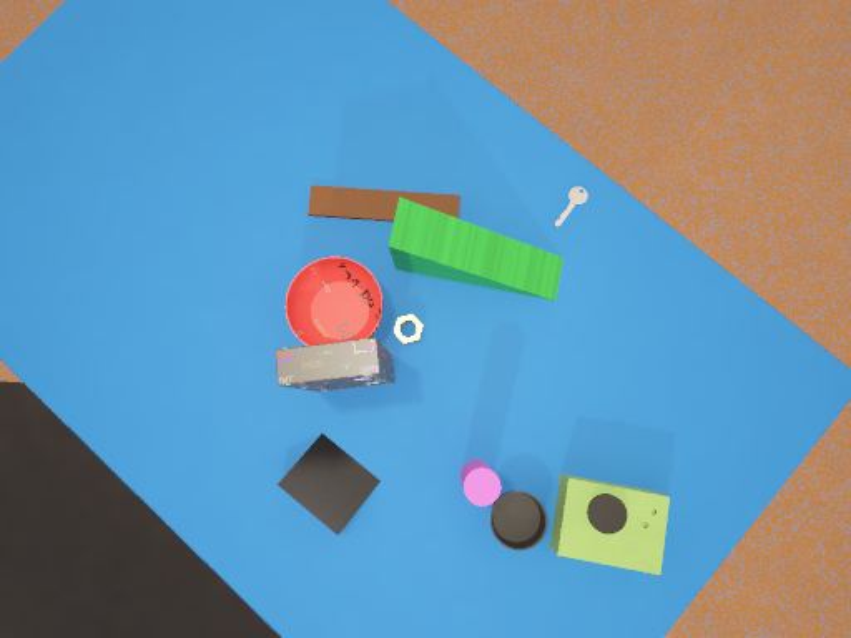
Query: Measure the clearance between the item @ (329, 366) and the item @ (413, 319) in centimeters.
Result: 1.6
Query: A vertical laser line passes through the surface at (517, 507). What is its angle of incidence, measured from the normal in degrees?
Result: 0
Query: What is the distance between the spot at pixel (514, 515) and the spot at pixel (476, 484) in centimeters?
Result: 9.6
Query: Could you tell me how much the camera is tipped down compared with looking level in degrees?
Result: 81
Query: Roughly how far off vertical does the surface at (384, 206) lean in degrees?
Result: 90
